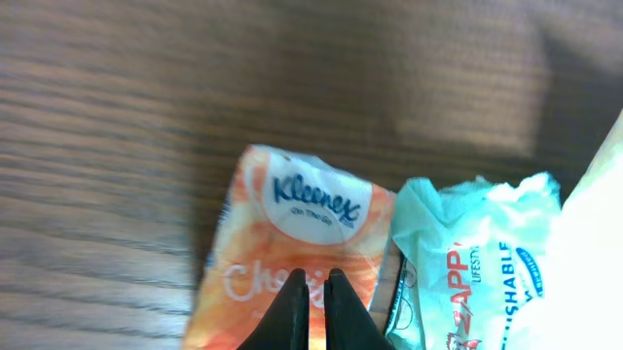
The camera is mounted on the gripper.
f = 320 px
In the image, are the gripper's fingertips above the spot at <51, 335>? Yes.
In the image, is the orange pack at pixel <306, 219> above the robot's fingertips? Yes.
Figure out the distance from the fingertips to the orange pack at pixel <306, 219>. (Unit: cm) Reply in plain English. Straight-line range from the fingertips to the orange pack at pixel <306, 219>: 2.1 centimetres.
